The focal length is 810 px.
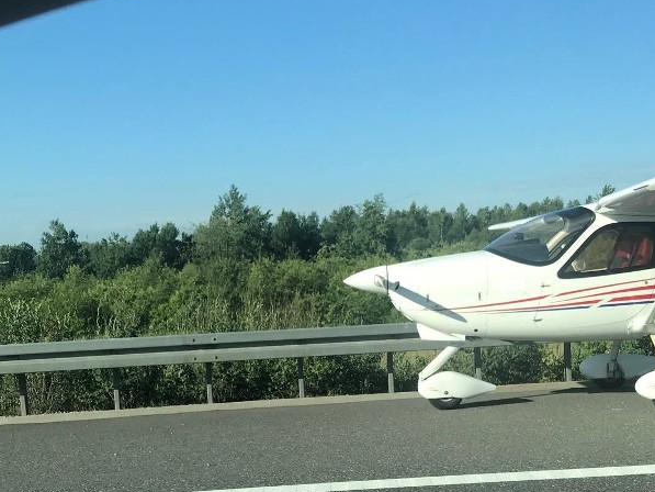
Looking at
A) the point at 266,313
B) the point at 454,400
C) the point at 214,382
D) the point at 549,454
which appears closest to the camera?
the point at 549,454

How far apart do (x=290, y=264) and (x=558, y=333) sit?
6.09m

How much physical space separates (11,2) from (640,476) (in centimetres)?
560

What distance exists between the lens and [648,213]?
25.2 feet

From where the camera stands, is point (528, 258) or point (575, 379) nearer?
point (528, 258)

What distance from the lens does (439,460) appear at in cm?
558

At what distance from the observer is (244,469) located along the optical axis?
556 centimetres

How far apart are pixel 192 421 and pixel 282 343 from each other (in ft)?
4.84

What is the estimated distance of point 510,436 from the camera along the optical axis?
246 inches

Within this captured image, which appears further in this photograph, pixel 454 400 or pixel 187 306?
pixel 187 306

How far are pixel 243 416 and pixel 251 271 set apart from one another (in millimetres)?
5379

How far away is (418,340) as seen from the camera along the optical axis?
27.3 ft

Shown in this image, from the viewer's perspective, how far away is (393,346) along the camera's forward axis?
27.5ft

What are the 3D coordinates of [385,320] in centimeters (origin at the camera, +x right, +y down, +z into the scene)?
(79, 100, 1095)

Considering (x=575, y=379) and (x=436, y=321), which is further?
(x=575, y=379)

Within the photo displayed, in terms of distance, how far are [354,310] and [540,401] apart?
376 cm

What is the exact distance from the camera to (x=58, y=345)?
823 cm

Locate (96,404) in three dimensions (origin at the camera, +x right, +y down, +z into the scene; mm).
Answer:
(-2500, 1714, 8799)

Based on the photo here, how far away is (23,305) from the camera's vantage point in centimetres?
1010

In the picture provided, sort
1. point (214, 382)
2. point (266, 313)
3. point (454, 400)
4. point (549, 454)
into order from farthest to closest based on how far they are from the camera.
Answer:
point (266, 313) > point (214, 382) > point (454, 400) > point (549, 454)

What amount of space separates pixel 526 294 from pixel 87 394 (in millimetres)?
4778

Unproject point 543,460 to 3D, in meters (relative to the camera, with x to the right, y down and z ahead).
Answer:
(1.47, 1.46, 5.48)

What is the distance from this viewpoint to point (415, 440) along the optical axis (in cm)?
623
